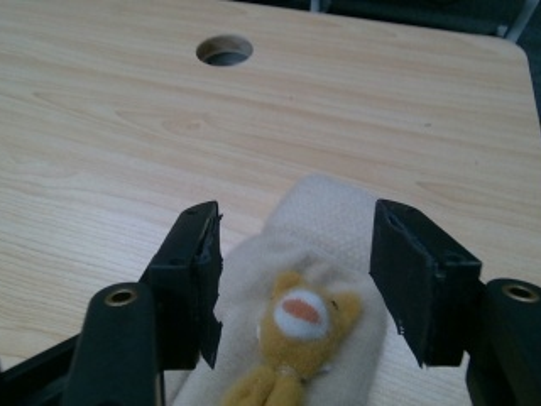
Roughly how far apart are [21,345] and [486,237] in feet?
0.833

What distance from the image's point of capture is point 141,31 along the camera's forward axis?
34.0 centimetres

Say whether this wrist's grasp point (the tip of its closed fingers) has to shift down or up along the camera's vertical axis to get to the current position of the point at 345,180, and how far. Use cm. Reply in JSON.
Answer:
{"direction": "up", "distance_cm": 2.1}

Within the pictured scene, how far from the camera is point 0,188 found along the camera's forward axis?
0.231m

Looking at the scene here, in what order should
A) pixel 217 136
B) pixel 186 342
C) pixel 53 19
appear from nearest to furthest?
pixel 186 342, pixel 217 136, pixel 53 19

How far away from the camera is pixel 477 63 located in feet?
1.027

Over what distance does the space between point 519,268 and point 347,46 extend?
225 mm

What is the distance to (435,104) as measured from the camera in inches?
11.13

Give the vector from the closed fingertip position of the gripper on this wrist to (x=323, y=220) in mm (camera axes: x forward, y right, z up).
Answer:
(82, 21, -3)

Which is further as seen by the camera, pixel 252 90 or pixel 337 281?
pixel 252 90

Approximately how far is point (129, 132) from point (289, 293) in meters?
0.174

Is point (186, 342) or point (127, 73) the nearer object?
point (186, 342)

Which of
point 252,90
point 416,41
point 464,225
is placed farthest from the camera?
point 416,41

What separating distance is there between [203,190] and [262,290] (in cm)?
8.3

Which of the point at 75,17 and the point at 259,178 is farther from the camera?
the point at 75,17

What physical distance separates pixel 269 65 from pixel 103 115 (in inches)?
5.49

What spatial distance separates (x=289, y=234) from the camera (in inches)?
7.54

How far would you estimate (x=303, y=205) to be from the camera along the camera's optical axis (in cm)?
20.3

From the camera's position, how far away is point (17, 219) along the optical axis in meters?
0.218

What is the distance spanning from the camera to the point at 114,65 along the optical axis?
0.309 m

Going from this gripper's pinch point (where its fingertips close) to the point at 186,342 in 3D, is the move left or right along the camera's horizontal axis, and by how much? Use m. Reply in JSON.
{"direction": "left", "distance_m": 0.023}

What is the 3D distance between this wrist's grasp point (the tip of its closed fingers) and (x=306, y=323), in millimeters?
57

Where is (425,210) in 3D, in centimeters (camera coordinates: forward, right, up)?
(22.5, 9.4, -0.5)

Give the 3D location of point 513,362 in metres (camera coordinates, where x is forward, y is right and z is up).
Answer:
(0.055, 0.036, -0.024)

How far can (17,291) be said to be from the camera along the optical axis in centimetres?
19.1

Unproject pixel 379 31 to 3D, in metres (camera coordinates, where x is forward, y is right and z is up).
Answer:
(0.341, 0.101, 0.159)

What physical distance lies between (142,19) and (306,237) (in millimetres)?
293
